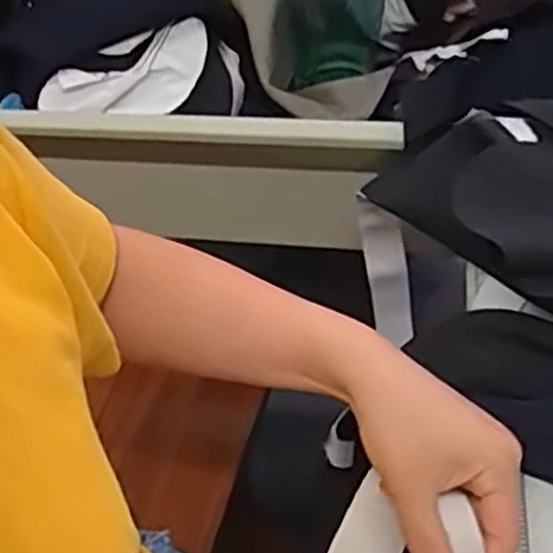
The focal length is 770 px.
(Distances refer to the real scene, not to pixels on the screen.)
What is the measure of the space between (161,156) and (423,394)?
1.168ft

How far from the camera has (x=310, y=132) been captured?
0.62 m

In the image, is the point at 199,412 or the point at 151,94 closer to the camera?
the point at 151,94

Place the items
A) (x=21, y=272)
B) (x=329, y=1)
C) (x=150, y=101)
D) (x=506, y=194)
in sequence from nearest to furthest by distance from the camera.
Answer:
(x=21, y=272) → (x=506, y=194) → (x=150, y=101) → (x=329, y=1)

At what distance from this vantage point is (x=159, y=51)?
69.1 cm

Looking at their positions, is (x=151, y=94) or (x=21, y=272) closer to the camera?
(x=21, y=272)

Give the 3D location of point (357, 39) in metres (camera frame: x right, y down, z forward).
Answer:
(0.084, -0.246, 0.800)

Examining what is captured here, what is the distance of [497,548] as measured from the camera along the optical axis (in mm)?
391

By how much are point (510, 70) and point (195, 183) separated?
0.29m

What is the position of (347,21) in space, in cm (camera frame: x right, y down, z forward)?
(7.3, -26.4, 79.5)

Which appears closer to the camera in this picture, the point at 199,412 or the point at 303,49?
the point at 303,49

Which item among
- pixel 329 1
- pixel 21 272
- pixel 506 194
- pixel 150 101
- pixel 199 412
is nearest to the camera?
pixel 21 272

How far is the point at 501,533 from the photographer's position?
391mm

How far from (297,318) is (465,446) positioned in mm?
110

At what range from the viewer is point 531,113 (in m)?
0.53

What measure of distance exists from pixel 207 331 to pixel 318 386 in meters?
0.07

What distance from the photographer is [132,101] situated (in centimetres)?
68.1

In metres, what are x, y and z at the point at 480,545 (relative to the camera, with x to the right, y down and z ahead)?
(0.101, 0.133, 0.395)

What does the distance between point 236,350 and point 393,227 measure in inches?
9.80

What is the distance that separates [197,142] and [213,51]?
0.12 meters

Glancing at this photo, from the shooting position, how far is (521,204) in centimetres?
48.4

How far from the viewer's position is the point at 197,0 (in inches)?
30.47

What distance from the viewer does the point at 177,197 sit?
0.72 m
